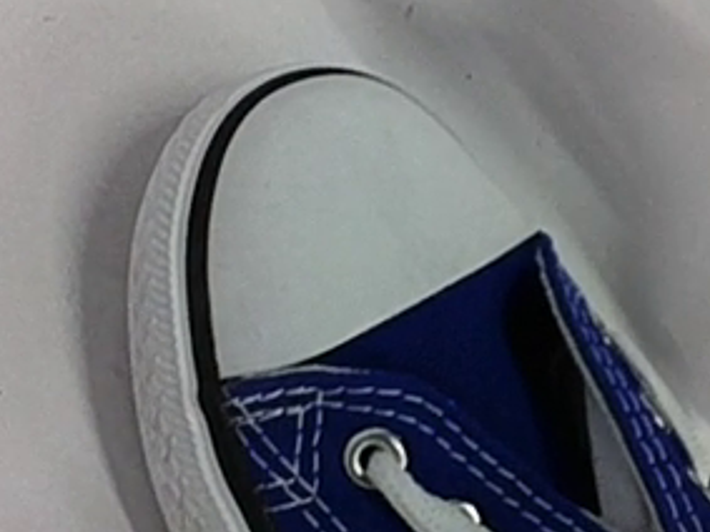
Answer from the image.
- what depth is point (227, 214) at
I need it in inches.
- It's roughly 5.4 inches from the lens.
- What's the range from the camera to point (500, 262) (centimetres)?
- It's roughly 14.7 centimetres from the lens.
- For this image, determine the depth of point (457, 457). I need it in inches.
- Point (457, 457) sits about 5.2 inches away.
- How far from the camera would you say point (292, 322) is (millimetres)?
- Around 132 millimetres.
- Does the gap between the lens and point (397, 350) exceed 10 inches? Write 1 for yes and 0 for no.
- 0
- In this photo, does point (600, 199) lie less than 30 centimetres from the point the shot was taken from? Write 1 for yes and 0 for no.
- 1
